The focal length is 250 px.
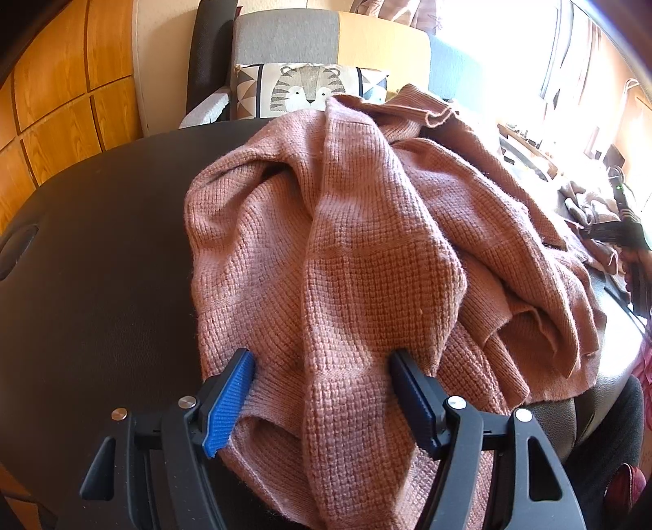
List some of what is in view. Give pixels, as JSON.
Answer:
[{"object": "dark table", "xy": [102, 265]}]

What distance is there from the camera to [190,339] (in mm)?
124

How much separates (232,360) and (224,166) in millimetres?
147

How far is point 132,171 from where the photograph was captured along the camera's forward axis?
242 mm

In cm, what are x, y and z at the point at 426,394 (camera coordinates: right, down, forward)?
(3.6, 3.8, 7.5)

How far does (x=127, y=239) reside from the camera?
6.54 inches

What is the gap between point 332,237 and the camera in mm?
120

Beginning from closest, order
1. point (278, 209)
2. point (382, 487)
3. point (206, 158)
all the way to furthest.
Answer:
point (382, 487), point (278, 209), point (206, 158)

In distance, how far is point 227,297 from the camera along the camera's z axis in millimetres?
122

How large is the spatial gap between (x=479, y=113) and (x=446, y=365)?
45.13 inches

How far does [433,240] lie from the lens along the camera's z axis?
0.100m

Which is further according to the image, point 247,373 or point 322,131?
point 322,131

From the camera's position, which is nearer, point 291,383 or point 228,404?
point 228,404

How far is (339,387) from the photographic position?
89 millimetres

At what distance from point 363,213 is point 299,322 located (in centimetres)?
6.3

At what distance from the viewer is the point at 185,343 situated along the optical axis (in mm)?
122

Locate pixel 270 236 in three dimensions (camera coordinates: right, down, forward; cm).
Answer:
(-3.0, -2.9, 14.7)

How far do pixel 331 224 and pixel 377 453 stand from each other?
10.7 cm
